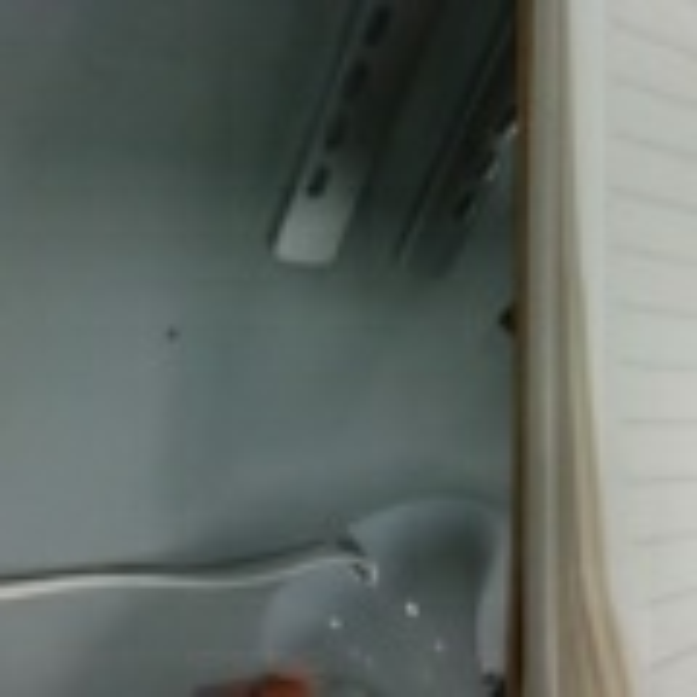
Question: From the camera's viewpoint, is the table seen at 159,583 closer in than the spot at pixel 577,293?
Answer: No.

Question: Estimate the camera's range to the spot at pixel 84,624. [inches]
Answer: 13.4

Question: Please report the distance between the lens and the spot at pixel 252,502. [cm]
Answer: 33.9

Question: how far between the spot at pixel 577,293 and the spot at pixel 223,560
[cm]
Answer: 26.8

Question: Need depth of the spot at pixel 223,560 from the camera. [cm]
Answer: 35.3

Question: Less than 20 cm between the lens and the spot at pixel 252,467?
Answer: No.

